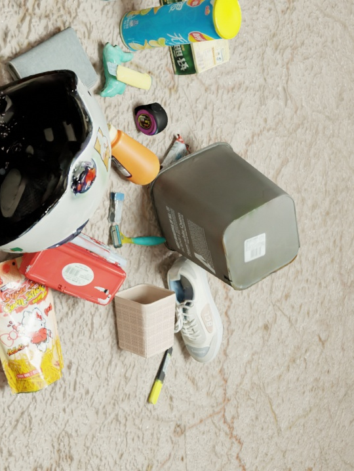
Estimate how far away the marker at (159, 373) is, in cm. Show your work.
Edges: (171, 347), (151, 403)
Physical span across the view ≈ 12.3 cm
Span in pixels = √((171 − 151)² + (403 − 347)²) = 59 px
Focal length ≈ 600 px
Distance from the camera = focal length × physical span ÷ span in pixels = 600 × 12.3 ÷ 59 = 125.1 cm
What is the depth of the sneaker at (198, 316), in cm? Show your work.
Edges: (178, 258), (210, 361)
Physical span across the view ≈ 22.0 cm
Span in pixels = √((210 − 178)² + (361 − 258)²) = 108 px
Distance from the camera = focal length × physical span ÷ span in pixels = 600 × 22.0 ÷ 108 = 122.2 cm
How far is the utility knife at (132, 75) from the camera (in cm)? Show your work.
Edges: (107, 68), (151, 83)
Physical span across the view ≈ 8.0 cm
Span in pixels = √((151 − 107)² + (83 − 68)²) = 46 px
Distance from the camera = focal length × physical span ÷ span in pixels = 600 × 8.0 ÷ 46 = 104.3 cm
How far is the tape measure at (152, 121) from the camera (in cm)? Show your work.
Edges: (133, 119), (167, 119)
Physical span across the view ≈ 6.2 cm
Span in pixels = 167 − 133 = 34 px
Distance from the camera = focal length × physical span ÷ span in pixels = 600 × 6.2 ÷ 34 = 109.4 cm
